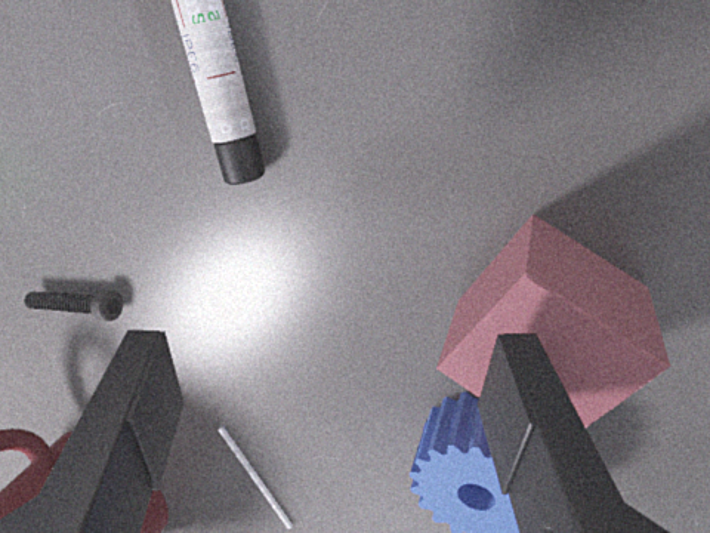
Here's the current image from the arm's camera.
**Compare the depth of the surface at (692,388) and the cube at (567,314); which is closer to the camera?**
the cube at (567,314)

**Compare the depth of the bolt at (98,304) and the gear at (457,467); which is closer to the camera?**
the gear

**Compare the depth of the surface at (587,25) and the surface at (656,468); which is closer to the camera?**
the surface at (587,25)

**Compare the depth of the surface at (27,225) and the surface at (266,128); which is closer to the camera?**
the surface at (266,128)

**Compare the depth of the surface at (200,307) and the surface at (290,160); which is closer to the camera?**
the surface at (290,160)

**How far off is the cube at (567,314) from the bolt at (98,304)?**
approximately 6.6 inches

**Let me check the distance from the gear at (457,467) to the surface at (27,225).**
approximately 7.5 inches

